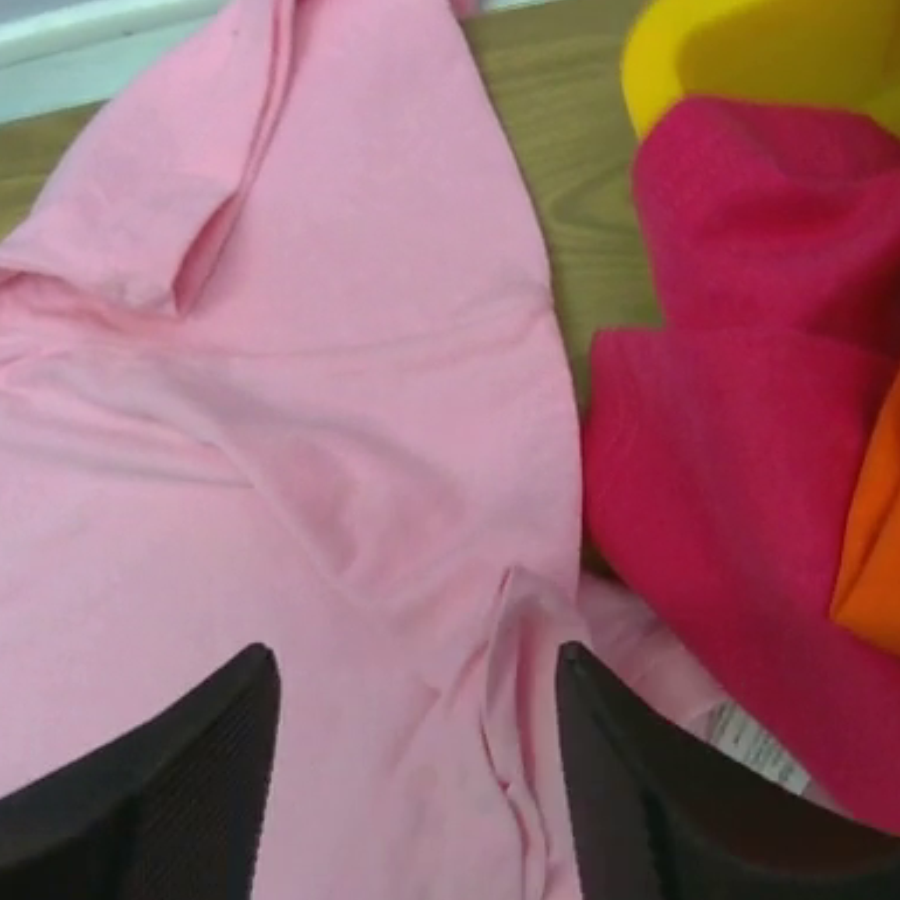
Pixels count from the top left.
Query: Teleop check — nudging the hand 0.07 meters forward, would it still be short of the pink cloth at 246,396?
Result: yes
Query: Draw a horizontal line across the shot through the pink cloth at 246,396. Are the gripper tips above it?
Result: No.
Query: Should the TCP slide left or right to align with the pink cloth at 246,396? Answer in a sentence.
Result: Compared with the jaws, the pink cloth at 246,396 is off to the left.
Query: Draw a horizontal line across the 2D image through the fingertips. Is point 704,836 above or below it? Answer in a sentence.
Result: In the 2D image, point 704,836 is below the fingertips.
